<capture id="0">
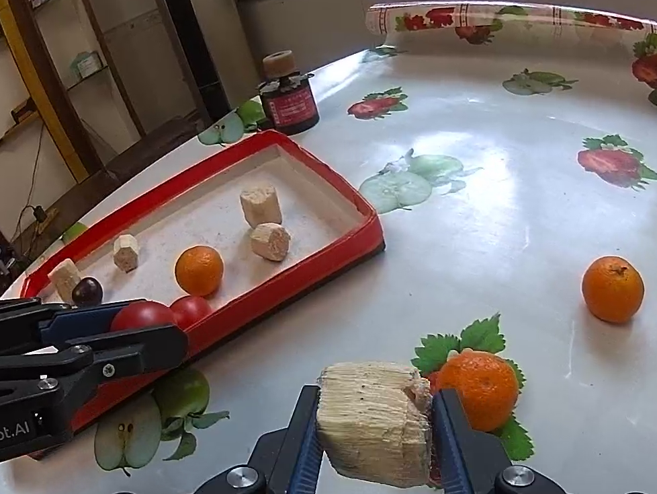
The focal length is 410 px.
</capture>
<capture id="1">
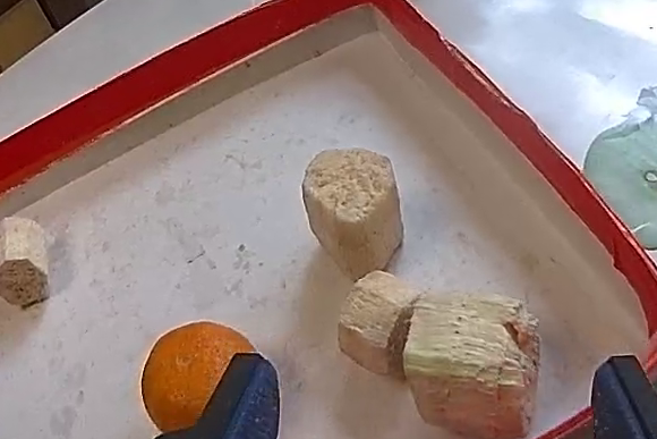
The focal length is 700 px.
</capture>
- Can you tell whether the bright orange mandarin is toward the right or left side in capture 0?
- Right.
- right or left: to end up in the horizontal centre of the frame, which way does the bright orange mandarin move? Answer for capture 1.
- Right.
